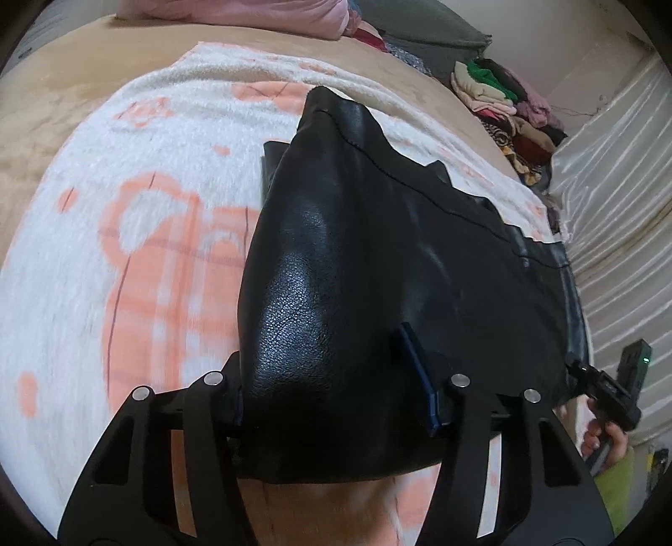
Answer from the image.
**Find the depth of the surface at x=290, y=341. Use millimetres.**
About 86 millimetres.

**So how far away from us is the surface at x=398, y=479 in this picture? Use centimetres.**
About 11.9 centimetres.

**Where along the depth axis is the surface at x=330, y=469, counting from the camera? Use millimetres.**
About 76 millimetres.

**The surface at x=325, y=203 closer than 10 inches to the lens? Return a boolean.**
True

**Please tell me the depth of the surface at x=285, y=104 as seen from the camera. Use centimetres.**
About 25.6 centimetres.

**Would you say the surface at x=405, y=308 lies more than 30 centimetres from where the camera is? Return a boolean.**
False

